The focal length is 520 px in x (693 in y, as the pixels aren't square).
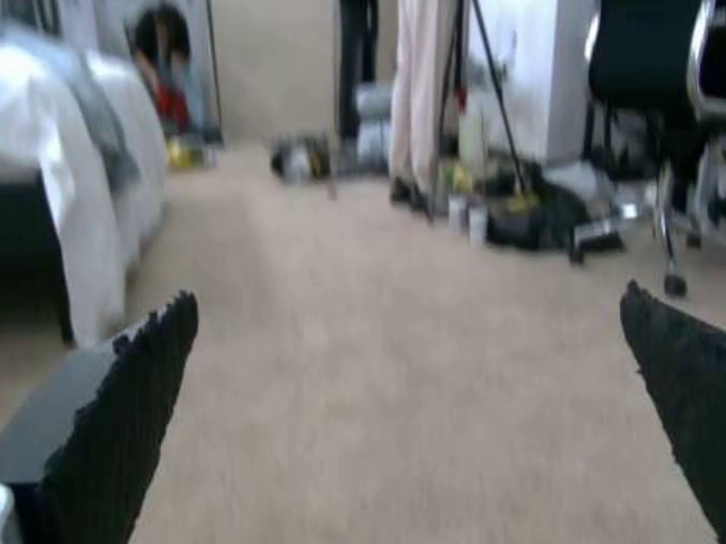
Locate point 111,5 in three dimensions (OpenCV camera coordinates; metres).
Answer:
(-2.217, -1.763, 4.743)

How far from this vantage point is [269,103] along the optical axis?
5382 mm

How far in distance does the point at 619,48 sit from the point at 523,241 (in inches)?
24.23

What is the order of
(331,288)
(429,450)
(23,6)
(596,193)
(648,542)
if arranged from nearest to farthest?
(648,542)
(429,450)
(331,288)
(596,193)
(23,6)

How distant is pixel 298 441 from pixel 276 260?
1.051 meters

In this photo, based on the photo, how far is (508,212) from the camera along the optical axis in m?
2.221

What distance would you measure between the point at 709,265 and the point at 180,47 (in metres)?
4.440

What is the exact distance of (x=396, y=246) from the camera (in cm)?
217.3

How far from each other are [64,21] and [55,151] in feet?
13.526

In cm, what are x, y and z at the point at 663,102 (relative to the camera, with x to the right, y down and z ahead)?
(99.0, -41.8, 171.9)

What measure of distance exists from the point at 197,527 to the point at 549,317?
1105 mm

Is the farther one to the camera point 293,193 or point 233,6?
point 233,6

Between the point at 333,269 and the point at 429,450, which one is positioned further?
the point at 333,269

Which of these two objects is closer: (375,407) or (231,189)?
(375,407)

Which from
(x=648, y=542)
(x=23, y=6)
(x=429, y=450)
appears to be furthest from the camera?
(x=23, y=6)

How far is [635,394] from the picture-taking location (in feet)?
3.793

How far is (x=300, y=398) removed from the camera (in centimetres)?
116.4

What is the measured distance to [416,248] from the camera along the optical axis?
2141 mm

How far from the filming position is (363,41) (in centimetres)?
462.8

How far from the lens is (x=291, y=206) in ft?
9.211

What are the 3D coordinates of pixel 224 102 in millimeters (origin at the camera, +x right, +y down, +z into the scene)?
(-1364, -1257, 5258)

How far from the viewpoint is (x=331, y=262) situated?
6.515ft

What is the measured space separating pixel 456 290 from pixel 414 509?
934 mm
